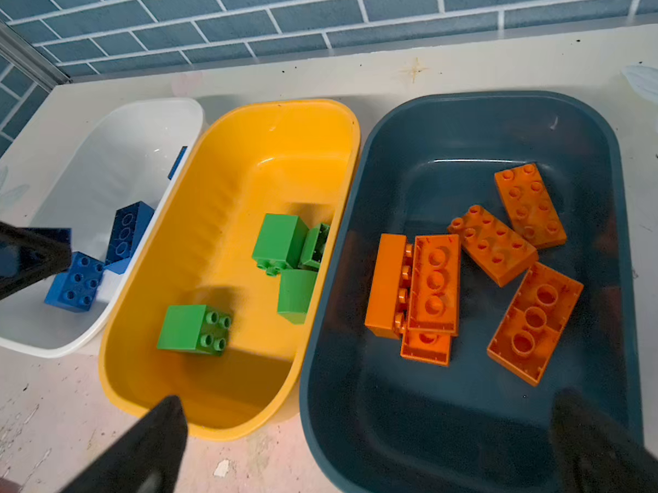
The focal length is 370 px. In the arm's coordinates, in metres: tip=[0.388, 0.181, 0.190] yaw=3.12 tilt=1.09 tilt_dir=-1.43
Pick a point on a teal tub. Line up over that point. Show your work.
Teal tub: at (455, 128)
Going straight down, the gripper lands at: (446, 445)
Offset right in the picture ≈ 0.040 m
Offset up in the picture ≈ 0.200 m
Picture right, in the arm's axes = (cos(yaw), sin(yaw)) = (cos(3.12), sin(3.12)) = (-1.000, 0.022)
Picture up, in the arm's axes = (-sin(yaw), cos(yaw)) = (-0.022, -1.000)
Move = offset right * picture right + offset up * picture up = 0.040 * (-1.000, 0.022) + 0.200 * (-0.022, -1.000) = (-0.044, -0.199) m
New position = tip + move = (0.388, 0.181) + (-0.044, -0.199) = (0.344, -0.018) m
Length of the move = sqrt((-0.044)^2 + (-0.199)^2) = 0.204 m
Already lined up (within 0.02 m)? 0.204 >= 0.02, so no
